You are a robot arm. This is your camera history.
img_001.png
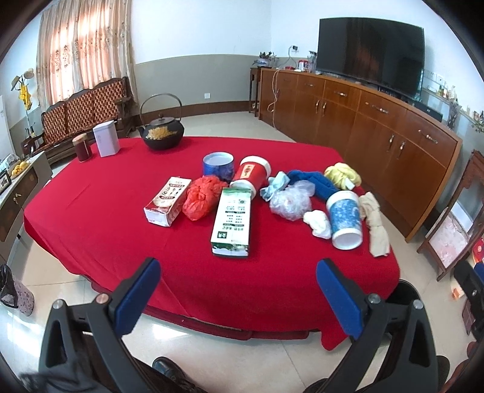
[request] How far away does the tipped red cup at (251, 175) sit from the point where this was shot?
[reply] 13.9 inches.
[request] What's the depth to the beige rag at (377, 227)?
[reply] 11.0 inches.
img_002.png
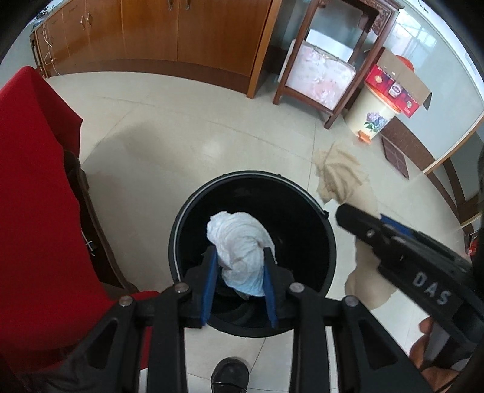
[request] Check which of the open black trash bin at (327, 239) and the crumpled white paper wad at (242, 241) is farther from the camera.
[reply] The open black trash bin.
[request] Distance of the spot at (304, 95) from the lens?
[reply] 27.3 inches.
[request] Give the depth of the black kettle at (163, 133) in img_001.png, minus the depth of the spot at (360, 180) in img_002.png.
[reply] 15.6 inches.
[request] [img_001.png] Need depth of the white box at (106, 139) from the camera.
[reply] 20.7 inches.
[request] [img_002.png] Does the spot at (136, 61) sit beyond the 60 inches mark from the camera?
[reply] No.
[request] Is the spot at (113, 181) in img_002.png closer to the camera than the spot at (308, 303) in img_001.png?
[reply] No.
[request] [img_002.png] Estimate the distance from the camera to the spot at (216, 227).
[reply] 4.8 inches.
